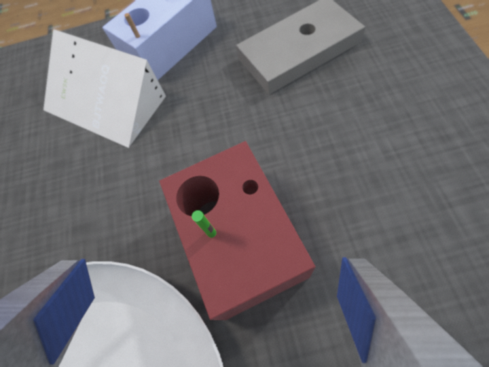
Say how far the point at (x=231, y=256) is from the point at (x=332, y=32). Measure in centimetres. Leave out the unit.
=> 21
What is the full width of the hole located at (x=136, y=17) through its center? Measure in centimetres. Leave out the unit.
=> 2
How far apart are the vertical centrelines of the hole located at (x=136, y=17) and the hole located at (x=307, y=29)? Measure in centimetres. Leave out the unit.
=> 14
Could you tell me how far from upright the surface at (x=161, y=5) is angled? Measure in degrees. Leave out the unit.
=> 90
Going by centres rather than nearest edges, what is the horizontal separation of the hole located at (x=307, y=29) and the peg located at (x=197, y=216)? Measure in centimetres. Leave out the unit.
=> 20
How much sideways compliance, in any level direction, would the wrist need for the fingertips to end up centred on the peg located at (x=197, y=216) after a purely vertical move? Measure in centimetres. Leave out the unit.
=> 4
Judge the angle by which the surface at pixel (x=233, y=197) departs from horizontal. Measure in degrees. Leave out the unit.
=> 0
